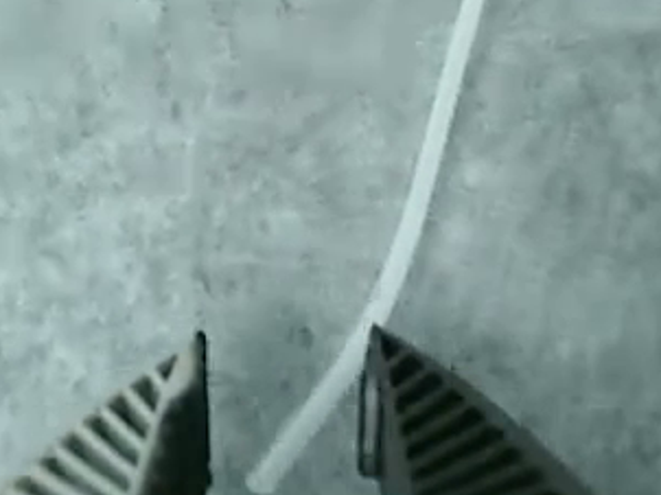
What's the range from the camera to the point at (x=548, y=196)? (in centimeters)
14.9cm
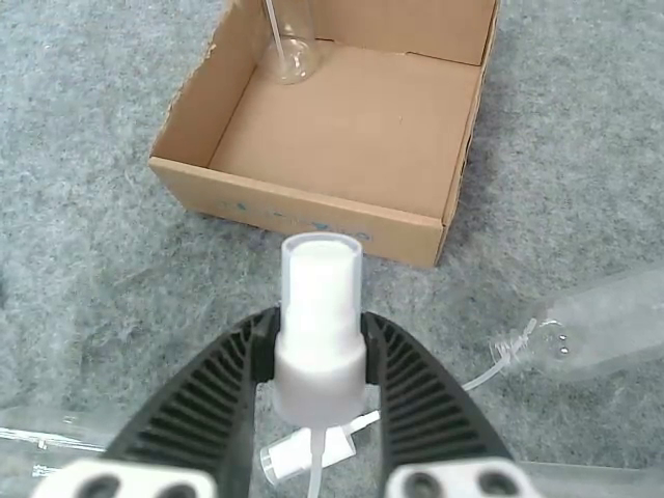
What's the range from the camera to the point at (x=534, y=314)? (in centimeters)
30.1cm
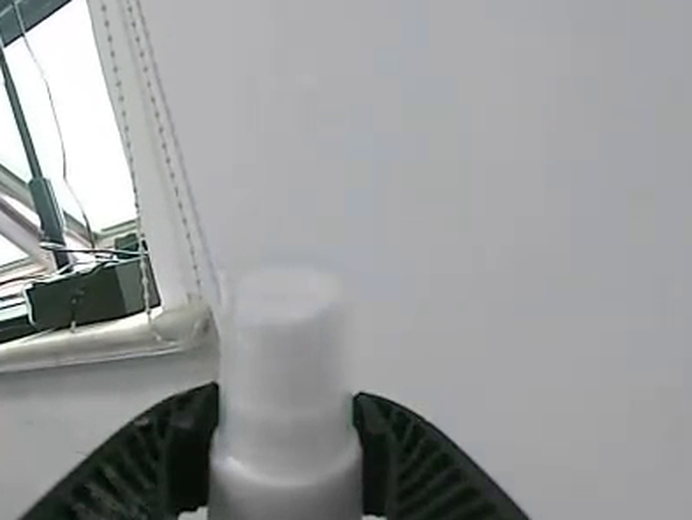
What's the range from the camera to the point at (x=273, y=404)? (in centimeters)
11.5cm
